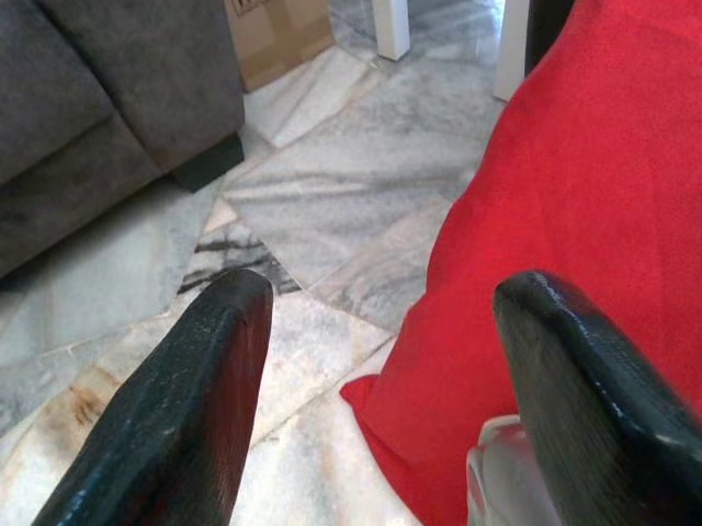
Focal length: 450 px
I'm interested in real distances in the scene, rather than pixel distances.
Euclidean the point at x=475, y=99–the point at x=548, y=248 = 649 millimeters
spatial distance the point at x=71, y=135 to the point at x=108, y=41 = 136 millimeters
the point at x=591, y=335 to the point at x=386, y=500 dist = 506 millimeters
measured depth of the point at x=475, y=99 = 828 millimeters
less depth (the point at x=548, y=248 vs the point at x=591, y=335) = the point at x=591, y=335
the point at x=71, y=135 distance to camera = 601 millimeters
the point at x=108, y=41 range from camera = 565 millimeters
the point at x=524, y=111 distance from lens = 268 millimeters
